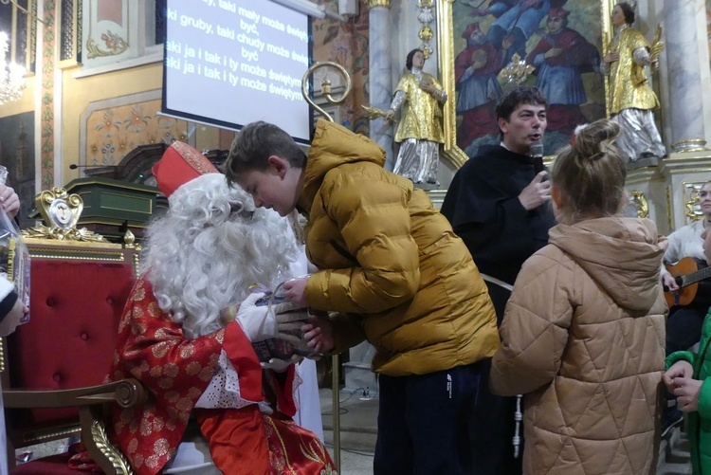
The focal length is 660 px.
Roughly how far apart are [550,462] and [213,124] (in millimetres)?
2929

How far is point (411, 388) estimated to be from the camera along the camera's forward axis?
1693 mm

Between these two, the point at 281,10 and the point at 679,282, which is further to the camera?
the point at 281,10

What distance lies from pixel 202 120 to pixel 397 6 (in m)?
4.63

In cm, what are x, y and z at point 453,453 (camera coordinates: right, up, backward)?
(25, -55, -168)

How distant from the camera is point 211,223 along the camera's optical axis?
2.11 meters

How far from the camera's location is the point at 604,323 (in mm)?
1670

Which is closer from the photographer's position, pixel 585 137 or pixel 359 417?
pixel 585 137

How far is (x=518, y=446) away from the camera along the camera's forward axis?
232cm

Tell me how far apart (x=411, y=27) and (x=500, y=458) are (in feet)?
20.8

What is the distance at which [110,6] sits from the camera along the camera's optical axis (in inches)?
410

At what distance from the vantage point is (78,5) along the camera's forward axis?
10.5 m

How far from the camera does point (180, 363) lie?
1803 mm

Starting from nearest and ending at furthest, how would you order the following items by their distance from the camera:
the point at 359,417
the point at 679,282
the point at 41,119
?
1. the point at 679,282
2. the point at 359,417
3. the point at 41,119

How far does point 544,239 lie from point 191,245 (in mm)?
1323

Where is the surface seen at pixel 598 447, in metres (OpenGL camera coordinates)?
(0.61, -0.53, -1.66)

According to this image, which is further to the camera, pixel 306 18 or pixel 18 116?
pixel 18 116

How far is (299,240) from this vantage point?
2.61 m

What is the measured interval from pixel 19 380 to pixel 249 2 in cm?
284

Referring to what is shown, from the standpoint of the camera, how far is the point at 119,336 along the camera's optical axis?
193cm

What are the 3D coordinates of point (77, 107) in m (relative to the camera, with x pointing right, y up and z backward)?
(-4.47, 2.09, -10.62)

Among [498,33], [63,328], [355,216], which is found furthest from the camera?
[498,33]

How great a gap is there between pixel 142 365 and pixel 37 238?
778mm
